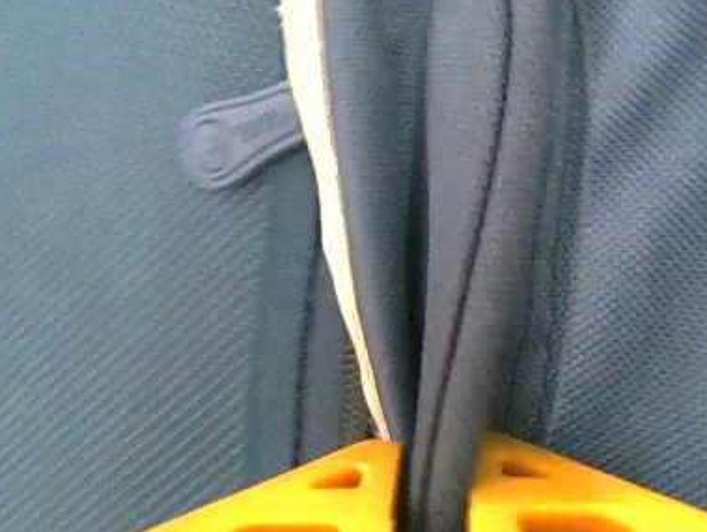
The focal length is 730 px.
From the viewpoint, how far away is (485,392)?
84 millimetres

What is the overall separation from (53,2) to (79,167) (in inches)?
1.26

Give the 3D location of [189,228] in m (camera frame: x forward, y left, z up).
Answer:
(0.126, 0.028, 0.007)

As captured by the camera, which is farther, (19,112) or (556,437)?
(19,112)

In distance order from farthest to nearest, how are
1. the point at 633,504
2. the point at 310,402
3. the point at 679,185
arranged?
the point at 310,402 → the point at 679,185 → the point at 633,504

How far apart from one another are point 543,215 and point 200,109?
6.3 centimetres

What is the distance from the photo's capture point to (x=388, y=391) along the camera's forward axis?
0.321 ft

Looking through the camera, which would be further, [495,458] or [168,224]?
[168,224]

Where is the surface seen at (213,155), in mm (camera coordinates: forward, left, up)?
(123, 23, 19)

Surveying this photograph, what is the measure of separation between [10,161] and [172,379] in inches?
2.21

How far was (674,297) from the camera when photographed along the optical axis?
0.093 meters

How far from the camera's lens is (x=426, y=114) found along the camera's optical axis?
10.0cm

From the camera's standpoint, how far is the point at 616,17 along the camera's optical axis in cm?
9.5

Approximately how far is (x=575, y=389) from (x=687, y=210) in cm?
2.8

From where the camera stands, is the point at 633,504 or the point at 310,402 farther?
the point at 310,402

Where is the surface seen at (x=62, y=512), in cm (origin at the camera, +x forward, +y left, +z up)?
(13.8, 5.1, -4.3)

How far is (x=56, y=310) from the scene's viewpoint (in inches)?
5.45

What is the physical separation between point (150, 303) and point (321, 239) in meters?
0.034

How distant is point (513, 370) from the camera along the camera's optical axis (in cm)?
9.3

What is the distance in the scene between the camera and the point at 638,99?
3.73 inches

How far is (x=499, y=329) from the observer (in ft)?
0.281

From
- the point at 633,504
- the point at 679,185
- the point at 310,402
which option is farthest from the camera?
the point at 310,402

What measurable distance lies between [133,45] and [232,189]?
0.034 meters
